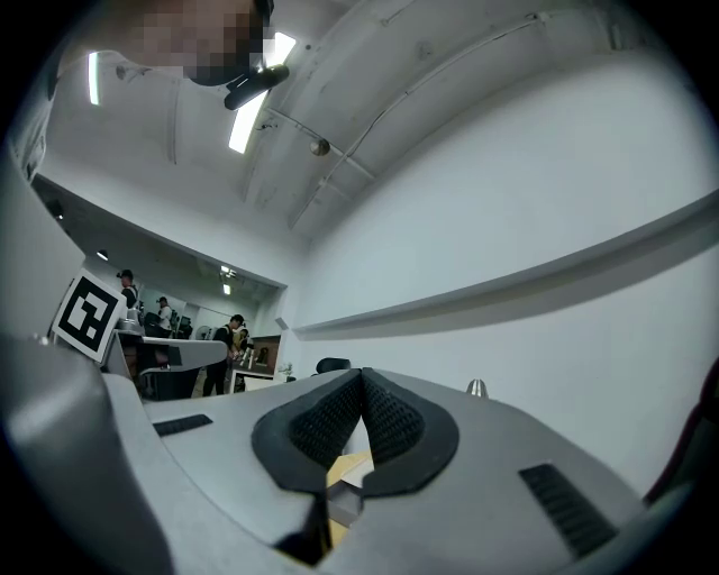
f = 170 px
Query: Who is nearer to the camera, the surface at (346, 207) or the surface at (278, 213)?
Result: The surface at (346, 207)
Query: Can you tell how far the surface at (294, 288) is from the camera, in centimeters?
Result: Approximately 260 cm
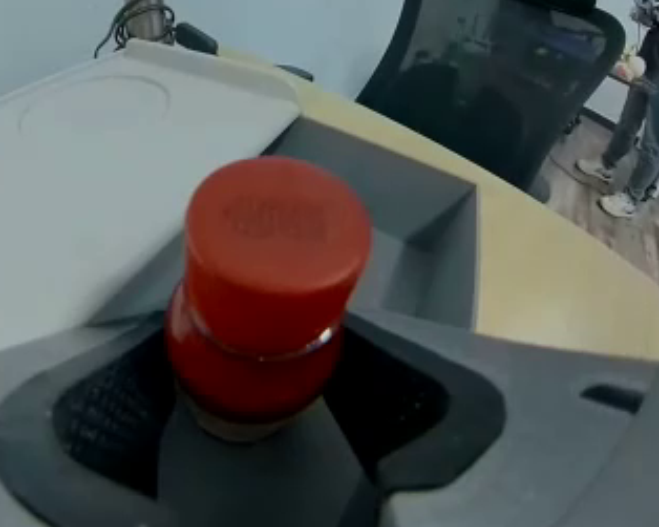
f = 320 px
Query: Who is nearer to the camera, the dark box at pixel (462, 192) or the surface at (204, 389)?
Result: The surface at (204, 389)
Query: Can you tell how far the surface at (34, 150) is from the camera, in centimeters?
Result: Approximately 9 cm
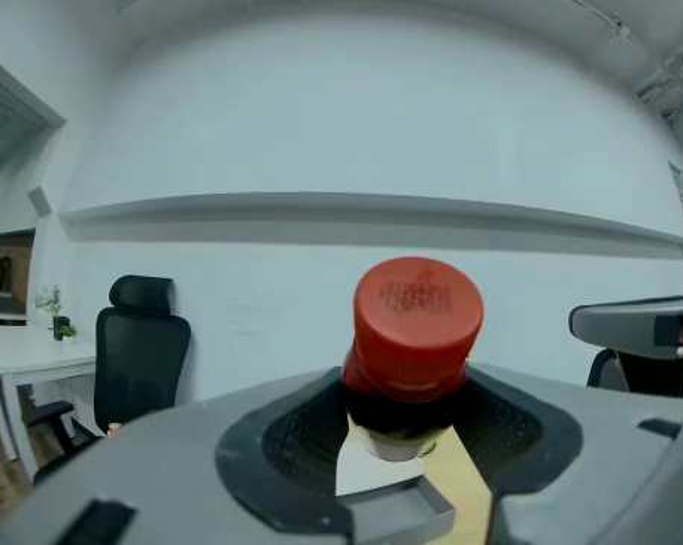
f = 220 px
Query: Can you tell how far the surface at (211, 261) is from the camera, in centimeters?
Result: Approximately 98 cm
